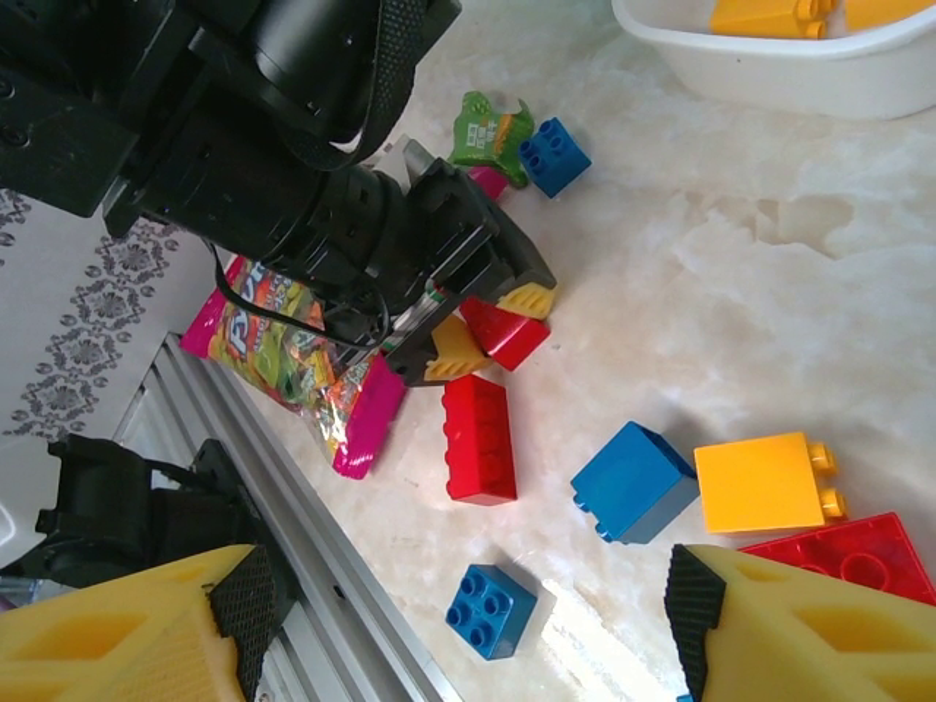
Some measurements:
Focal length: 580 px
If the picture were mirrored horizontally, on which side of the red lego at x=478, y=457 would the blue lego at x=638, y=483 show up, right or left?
Left.
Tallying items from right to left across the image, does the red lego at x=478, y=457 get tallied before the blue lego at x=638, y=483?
No.
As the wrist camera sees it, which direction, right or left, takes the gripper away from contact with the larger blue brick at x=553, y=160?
Left.
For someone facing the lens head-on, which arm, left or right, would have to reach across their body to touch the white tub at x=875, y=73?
Right.
